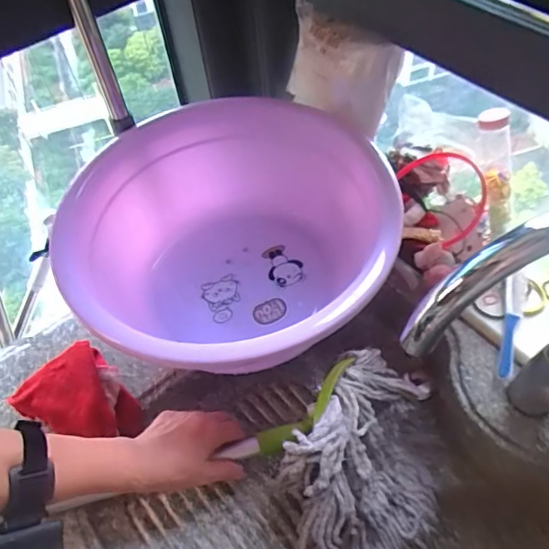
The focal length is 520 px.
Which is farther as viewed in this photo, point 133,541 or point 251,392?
point 251,392

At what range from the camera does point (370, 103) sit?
2.096 feet

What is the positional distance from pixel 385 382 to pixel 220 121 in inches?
16.09

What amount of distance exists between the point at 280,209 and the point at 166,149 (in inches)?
7.14

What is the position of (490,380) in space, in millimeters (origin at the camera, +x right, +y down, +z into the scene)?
(251, 124, 601)

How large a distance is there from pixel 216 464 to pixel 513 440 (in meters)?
0.33

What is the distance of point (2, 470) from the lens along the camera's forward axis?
41.6 cm

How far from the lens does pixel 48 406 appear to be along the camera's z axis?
0.58 metres

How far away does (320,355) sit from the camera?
2.409 feet

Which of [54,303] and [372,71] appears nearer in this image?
[372,71]

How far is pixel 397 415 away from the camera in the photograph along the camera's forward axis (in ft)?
2.02

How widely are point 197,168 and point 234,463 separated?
0.40 metres

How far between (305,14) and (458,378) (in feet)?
1.60

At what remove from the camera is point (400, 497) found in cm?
58.7

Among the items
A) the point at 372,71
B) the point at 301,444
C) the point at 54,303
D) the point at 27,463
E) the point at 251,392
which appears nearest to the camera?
the point at 27,463

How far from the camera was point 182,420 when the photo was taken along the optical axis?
0.56 m

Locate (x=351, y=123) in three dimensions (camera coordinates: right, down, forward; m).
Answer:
(0.101, -0.197, 0.674)

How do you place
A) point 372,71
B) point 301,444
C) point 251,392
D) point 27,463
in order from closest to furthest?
1. point 27,463
2. point 301,444
3. point 372,71
4. point 251,392

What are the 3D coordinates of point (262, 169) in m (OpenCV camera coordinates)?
(-0.018, -0.152, 0.748)

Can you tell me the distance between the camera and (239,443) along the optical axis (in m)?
0.59

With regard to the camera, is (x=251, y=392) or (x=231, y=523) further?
(x=251, y=392)

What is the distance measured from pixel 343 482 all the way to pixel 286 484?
57 millimetres

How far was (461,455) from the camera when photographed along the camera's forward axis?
65.0cm
